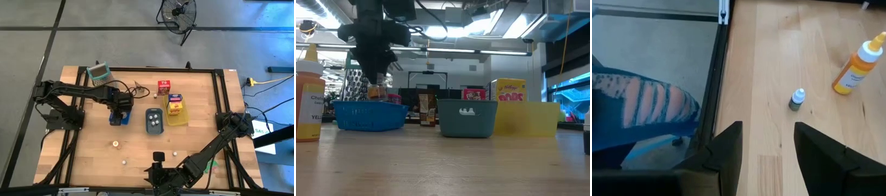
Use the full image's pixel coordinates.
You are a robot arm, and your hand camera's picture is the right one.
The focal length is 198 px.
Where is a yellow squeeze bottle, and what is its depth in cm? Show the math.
Pixel: (859, 64)
Edge pixels: (852, 54), (870, 70)
Size in pixels = √((870 - 852)² + (70 - 54)²) = 24 px
Physical size ≈ 3.4 cm
Depth = focal length × physical size / size in pixels = 198 × 3.4 / 24 = 28.0 cm
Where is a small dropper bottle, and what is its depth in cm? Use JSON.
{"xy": [796, 99], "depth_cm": 28.9}
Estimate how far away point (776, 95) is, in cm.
33.0
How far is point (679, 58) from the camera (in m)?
1.38
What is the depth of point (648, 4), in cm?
166.1
